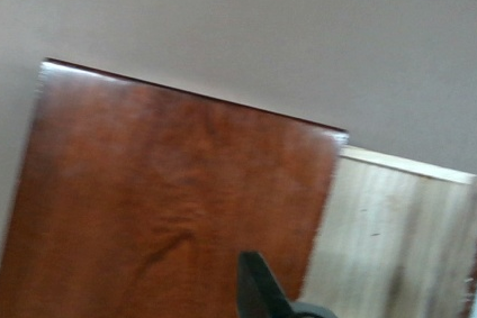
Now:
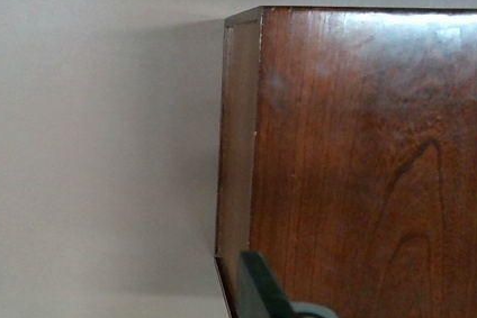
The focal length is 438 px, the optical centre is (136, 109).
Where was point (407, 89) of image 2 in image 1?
[171, 173]
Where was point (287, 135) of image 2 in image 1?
[45, 190]
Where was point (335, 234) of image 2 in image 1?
[76, 308]
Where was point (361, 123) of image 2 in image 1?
[119, 197]
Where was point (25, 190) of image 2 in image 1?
out of view
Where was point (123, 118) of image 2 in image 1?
out of view
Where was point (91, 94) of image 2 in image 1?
out of view
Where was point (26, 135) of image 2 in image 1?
out of view
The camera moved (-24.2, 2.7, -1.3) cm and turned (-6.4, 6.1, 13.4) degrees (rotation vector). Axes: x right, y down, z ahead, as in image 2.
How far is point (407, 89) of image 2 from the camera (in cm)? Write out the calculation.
Match in image 1: (171, 173)
Lens distortion: small
Corrected for the turn = (171, 173) rotated by (6.4, -6.1, -13.4) degrees = (133, 120)
Disparity in x = 133 - 407 = -274 px
Pixels from centre = 133 - 136 = -3 px
Depth = (focal length * move right - pixels from centre * move ahead) / disparity = (438 * (-24.2) - (-3) * (-1.3)) / (-274) = (-10599.6 - 3.9) / (-274) = -10603.5 / (-274) = 38.7 cm
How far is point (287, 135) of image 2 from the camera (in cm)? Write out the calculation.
Match in image 1: (45, 190)
Lens distortion: small
Corrected for the turn = (45, 190) rotated by (6.4, -6.1, -13.4) degrees = (13, 166)
Disparity in x = 13 - 287 = -274 px
Pixels from centre = 13 - 136 = -123 px
Depth = (focal length * move right - pixels from centre * move ahead) / disparity = (438 * (-24.2) - (-123) * (-1.3)) / (-274) = (-10599.6 - 159.9) / (-274) = -10759.5 / (-274) = 39.3 cm
